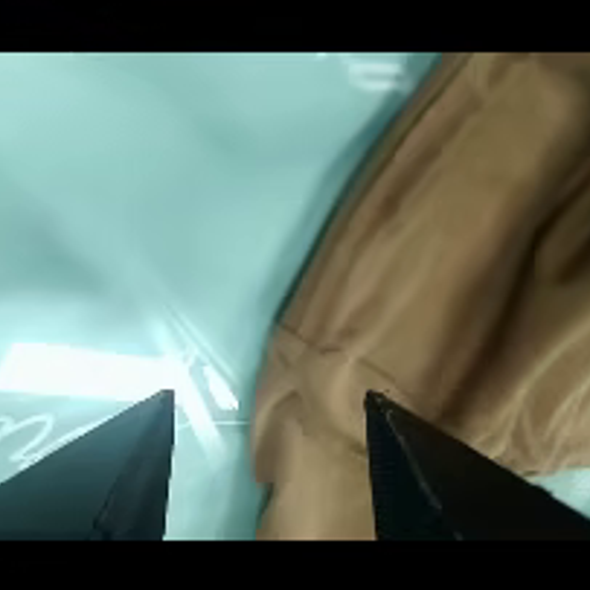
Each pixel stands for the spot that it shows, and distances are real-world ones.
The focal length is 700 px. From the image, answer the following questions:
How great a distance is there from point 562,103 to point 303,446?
0.149m

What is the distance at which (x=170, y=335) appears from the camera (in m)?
0.190

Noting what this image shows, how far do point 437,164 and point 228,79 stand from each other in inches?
3.27

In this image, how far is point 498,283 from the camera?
0.902 feet

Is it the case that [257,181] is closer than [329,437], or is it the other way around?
[257,181]

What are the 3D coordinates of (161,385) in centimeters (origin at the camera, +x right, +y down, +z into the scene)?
(-3.8, 2.6, 19.9)

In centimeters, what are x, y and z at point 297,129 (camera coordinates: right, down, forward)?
(0.1, -4.2, 17.8)

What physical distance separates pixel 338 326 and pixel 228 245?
57 millimetres

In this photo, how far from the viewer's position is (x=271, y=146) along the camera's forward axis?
6.92 inches

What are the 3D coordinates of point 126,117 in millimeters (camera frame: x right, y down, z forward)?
(-36, -38, 149)

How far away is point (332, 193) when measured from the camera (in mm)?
198

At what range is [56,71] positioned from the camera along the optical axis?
13.6 centimetres

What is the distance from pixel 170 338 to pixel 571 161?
0.165 meters

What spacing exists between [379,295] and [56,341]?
0.105m

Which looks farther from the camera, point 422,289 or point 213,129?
point 422,289

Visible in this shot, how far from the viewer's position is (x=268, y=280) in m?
0.202

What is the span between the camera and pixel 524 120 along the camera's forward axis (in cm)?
23.2

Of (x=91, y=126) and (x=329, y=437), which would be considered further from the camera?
(x=329, y=437)

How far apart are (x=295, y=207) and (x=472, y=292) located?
10.6 cm

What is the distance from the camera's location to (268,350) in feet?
0.715

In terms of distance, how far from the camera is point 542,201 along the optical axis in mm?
264
